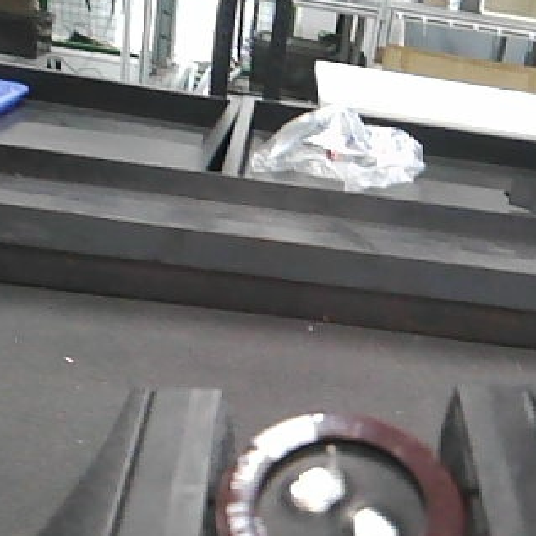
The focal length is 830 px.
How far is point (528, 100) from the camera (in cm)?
222.8
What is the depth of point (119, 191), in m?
0.97
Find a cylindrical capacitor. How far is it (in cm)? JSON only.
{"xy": [339, 511], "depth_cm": 8.7}
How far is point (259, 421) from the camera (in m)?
0.62
